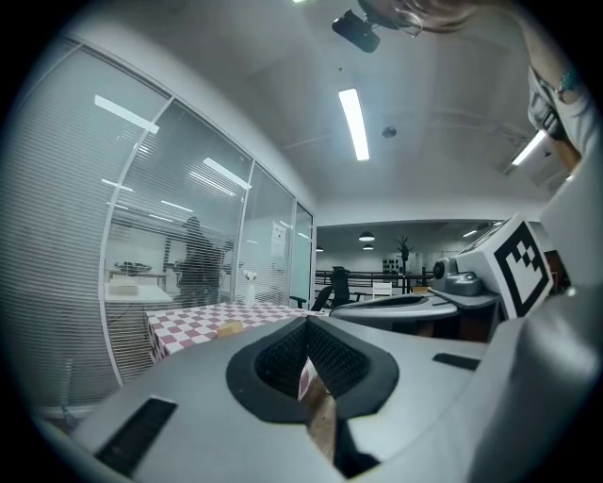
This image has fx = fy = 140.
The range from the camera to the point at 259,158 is 5.4ft.
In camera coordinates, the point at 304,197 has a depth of 9.3ft.
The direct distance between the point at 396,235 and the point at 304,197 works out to 13.6ft.
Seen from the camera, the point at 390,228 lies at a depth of 16.2ft.
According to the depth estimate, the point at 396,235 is 16.1ft from the camera.
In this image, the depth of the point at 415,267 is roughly 15.6ft.
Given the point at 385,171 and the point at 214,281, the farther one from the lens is the point at 385,171.
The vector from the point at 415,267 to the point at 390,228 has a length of 6.1ft.
